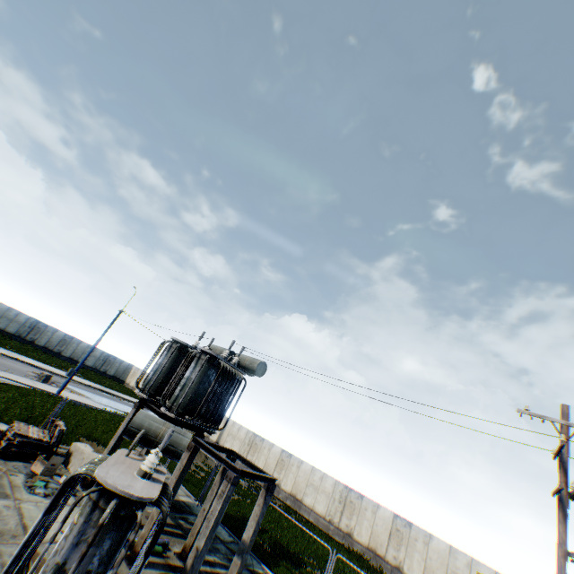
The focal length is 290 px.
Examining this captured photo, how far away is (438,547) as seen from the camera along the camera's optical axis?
62.8 ft

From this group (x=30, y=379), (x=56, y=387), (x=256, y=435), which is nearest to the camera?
(x=30, y=379)

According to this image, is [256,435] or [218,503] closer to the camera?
[218,503]

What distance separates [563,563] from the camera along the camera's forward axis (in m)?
7.46

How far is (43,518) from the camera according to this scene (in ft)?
18.3

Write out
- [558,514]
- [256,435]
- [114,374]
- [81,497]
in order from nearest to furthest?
[81,497] < [558,514] < [256,435] < [114,374]

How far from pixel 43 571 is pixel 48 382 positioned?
25.9 m

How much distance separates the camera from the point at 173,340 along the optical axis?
46.2 feet

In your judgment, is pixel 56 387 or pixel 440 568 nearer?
pixel 440 568

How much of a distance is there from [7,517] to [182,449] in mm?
5042

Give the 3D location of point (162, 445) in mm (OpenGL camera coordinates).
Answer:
(-3003, -3826, -6938)

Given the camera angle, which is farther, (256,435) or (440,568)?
(256,435)

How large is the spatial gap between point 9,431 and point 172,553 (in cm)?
812

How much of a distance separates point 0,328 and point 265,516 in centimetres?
4100

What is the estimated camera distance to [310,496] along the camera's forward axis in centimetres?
2466

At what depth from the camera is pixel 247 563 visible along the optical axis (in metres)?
12.0

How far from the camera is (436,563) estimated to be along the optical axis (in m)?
18.8

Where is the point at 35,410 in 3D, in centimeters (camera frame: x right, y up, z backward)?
(-1375, -674, -1569)

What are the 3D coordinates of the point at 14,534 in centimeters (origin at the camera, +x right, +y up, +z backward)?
(-719, -652, -758)

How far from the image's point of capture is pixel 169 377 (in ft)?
44.0

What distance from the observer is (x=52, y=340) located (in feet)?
135

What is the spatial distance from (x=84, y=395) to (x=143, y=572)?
77.5ft

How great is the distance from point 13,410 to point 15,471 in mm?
6133
